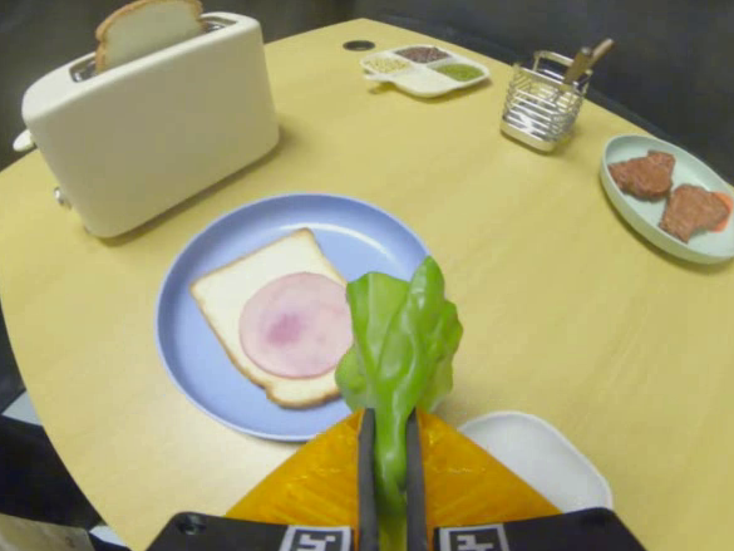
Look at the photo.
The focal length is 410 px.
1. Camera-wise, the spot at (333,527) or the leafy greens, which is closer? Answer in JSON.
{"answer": "spot at (333,527)"}
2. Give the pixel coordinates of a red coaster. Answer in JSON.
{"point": null}
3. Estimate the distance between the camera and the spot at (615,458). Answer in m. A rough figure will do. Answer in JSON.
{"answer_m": 0.23}
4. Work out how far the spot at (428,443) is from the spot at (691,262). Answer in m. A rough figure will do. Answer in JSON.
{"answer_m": 0.39}
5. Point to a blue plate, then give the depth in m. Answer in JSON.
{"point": [200, 362], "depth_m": 0.26}
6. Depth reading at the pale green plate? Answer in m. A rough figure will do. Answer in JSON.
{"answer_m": 0.33}
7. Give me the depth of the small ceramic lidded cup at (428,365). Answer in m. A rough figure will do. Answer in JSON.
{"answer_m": null}
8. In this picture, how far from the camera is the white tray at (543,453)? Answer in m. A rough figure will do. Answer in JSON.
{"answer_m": 0.23}
